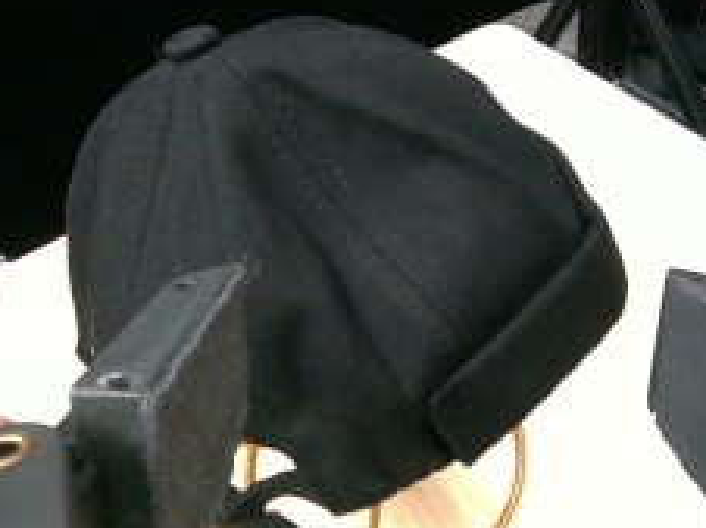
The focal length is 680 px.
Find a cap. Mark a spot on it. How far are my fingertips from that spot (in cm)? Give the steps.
Where the fingertips would meet: pixel (436, 298), depth ≈ 11.2 cm
Cap: pixel (348, 245), depth ≈ 18.3 cm
Forward = object depth - fingertip depth = 18.3 - 11.2 = 7.1 cm
Right of the fingertips ≈ -1.8 cm
Down from the fingertips ≈ -1.0 cm
Distance = sqrt(forward^2 + right^2 + down^2) = sqrt(7.1^2 + (-1.8)^2 + (-1.0)^2) = 7.4 cm
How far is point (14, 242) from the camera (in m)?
1.231
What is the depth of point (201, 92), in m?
0.188
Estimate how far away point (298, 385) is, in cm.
18.3
